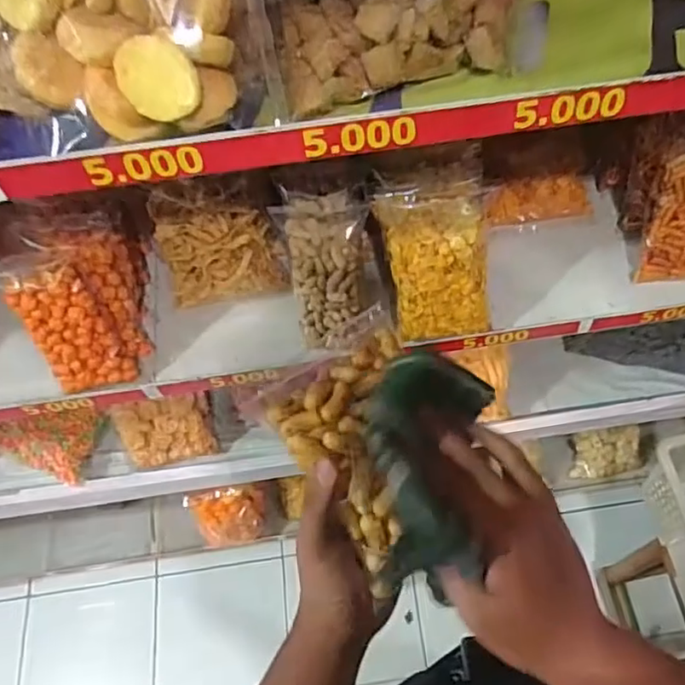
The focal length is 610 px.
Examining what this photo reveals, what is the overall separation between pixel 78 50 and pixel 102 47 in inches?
0.57

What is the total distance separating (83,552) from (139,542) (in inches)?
4.54

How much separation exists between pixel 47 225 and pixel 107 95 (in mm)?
298

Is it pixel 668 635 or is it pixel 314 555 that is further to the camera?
pixel 668 635

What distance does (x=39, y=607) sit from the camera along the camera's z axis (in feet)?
4.75

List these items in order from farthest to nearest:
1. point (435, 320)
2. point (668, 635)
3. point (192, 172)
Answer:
point (668, 635), point (435, 320), point (192, 172)

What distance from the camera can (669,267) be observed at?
64.6 cm

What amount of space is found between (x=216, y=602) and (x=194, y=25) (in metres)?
1.41

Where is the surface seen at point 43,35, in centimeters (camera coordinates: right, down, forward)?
(-17.3, -17.8, 38.1)

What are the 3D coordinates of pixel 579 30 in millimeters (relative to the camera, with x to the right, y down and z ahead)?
(177, -231, 448)

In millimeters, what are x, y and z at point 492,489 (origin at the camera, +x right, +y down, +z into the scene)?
(94, 93, 370)

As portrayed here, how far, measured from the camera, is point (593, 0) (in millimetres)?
461

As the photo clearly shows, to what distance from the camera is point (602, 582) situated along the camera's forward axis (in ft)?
4.25

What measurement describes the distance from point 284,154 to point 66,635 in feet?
4.70

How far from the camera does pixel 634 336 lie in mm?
883

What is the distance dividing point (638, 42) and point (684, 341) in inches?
22.51

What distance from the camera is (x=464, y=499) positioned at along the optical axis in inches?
14.44

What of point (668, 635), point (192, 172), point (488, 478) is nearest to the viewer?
point (488, 478)

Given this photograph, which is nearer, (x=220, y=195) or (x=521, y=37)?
(x=521, y=37)

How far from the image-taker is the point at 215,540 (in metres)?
1.18

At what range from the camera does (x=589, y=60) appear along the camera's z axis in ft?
1.41

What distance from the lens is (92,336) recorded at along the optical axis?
642mm
